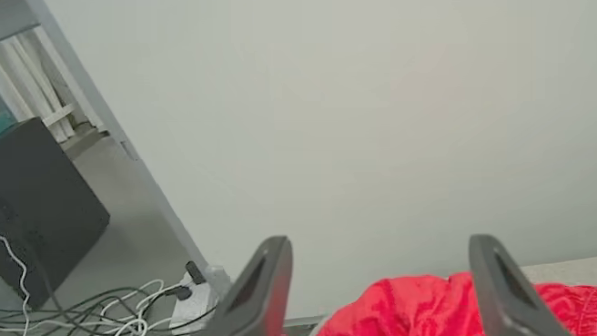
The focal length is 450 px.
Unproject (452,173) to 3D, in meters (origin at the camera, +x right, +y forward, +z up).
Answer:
(0.231, 0.645, -0.007)

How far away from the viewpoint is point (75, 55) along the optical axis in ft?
2.242

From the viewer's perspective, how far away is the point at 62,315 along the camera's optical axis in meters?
1.447

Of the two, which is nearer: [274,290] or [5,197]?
[274,290]

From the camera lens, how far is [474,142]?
2.008 feet

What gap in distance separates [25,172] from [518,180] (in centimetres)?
136.6

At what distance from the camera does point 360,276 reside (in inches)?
31.26

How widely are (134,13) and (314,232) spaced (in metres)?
0.404

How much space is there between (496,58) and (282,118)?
0.304 m

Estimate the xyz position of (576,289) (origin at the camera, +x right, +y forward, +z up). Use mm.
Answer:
(208, 296, -90)

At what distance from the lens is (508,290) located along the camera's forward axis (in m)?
0.077

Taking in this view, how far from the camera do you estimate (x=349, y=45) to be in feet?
1.946

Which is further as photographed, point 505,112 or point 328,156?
point 328,156

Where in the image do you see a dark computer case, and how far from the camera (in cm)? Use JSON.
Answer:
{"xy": [22, 205], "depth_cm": 139.7}

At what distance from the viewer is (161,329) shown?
47.67 inches

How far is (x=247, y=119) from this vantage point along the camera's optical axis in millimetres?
681

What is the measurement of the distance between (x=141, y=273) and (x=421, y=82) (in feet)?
3.924

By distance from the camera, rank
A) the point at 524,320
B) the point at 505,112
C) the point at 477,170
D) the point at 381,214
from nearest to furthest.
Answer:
the point at 524,320 → the point at 505,112 → the point at 477,170 → the point at 381,214
